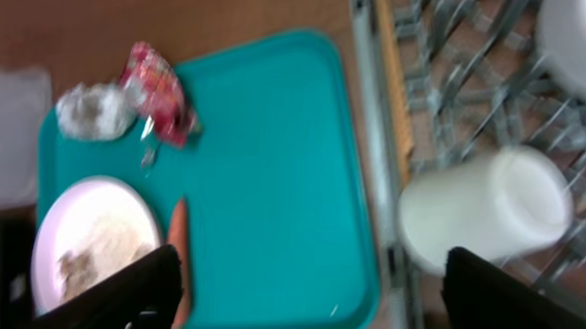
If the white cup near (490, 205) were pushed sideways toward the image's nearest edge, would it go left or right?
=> right
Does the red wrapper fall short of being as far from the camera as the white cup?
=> no
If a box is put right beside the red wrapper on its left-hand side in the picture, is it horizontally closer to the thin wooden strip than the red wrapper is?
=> no
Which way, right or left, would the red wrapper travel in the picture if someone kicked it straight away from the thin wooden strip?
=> left
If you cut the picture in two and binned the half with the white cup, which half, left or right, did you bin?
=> right
